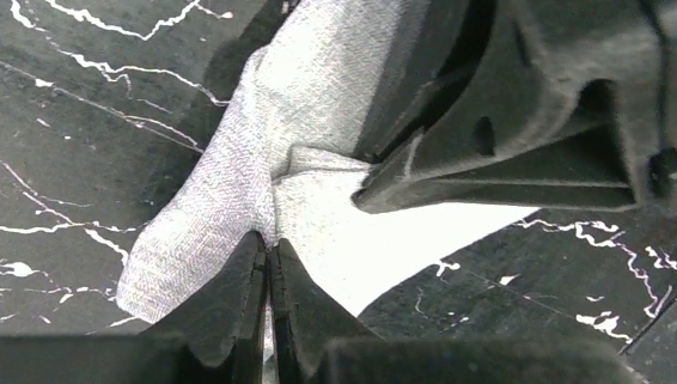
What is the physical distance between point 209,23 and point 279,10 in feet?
0.071

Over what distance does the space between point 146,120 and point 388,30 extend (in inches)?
3.14

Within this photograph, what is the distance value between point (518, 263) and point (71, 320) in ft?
0.611

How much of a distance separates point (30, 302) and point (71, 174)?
2.17 inches

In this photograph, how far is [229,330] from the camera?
79mm

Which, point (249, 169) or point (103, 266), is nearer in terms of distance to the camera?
point (249, 169)

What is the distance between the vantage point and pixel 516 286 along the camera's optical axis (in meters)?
0.243

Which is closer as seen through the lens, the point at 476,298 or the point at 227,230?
the point at 227,230

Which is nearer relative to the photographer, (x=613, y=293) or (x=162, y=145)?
(x=162, y=145)

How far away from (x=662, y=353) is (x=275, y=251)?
0.260 metres

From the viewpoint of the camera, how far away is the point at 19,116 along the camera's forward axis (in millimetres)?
146

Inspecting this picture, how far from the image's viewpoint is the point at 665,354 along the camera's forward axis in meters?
0.301

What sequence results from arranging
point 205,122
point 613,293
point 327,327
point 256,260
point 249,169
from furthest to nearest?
1. point 613,293
2. point 205,122
3. point 249,169
4. point 256,260
5. point 327,327

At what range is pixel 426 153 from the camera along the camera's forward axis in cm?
13.0

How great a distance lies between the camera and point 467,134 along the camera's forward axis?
113mm

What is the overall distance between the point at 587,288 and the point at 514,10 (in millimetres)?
220

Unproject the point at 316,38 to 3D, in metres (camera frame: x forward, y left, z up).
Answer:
(0.152, 0.007, 0.045)

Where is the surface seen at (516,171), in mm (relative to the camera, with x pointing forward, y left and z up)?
(139, -45, 5)

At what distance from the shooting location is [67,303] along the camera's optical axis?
0.594 ft

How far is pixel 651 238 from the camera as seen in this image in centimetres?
25.1

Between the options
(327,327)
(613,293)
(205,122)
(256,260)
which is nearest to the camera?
(327,327)

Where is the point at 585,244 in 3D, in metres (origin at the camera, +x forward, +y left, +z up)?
(0.242, -0.108, -0.023)

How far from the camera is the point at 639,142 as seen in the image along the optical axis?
3.64 inches
